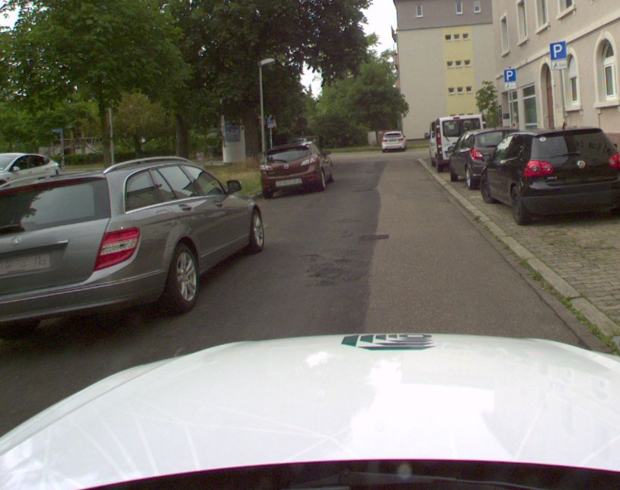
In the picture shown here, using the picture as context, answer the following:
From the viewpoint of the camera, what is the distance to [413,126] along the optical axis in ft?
183

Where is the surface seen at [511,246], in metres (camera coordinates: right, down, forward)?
(2.62, 0.03, 7.04)

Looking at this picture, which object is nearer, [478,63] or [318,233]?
[318,233]

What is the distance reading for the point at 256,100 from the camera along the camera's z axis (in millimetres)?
25469

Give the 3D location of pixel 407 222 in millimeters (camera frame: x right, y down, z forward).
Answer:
(1640, -361, 9128)

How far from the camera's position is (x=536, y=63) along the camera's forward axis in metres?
19.3

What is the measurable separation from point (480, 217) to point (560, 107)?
34.1 ft

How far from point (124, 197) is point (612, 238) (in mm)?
5716

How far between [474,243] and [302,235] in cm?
280

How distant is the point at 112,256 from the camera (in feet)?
15.2

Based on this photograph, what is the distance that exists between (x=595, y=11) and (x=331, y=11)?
12932 mm

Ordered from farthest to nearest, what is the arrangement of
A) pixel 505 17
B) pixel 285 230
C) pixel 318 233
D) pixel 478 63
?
pixel 478 63
pixel 505 17
pixel 285 230
pixel 318 233

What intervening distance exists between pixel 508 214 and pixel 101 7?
12349mm

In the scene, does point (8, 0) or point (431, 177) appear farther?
point (431, 177)

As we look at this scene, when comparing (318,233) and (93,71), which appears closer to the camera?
(318,233)

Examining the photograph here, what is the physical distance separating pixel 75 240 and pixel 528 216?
6325 millimetres

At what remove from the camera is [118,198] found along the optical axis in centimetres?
472

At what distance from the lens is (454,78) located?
53.8 m

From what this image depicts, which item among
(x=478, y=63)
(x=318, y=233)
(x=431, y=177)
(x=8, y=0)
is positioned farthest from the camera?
(x=478, y=63)

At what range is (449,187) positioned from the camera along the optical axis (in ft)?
46.4

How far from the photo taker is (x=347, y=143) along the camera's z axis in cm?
5505

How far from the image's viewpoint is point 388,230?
859 cm

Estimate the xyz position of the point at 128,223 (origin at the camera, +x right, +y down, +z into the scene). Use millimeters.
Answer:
(-1402, -199, 4625)
